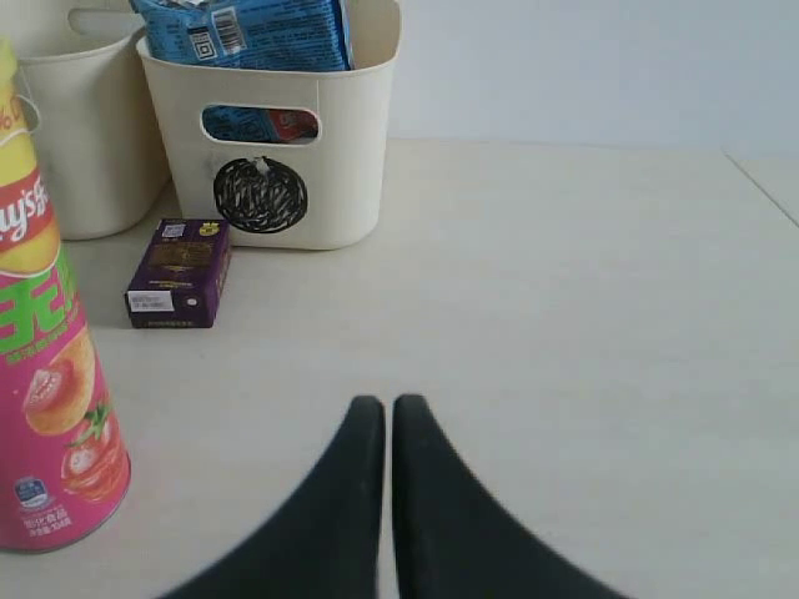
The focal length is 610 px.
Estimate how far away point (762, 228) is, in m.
0.526
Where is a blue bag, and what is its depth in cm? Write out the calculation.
Pixel: (244, 30)
Endpoints: (146, 36), (348, 36)
Size in pixels = 348 − 146 = 202 px
Real size ≈ 13.8 cm
Distance = focal length × real size ÷ size in pixels = 610 × 13.8 ÷ 202 = 41.7 cm
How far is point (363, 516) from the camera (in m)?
0.076
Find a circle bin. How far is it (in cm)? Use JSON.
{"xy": [363, 150], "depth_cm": 43.3}
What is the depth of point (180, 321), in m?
0.395
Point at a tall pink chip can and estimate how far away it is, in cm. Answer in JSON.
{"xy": [44, 376], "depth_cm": 22.7}
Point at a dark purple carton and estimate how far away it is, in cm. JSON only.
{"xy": [181, 273], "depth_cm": 39.7}
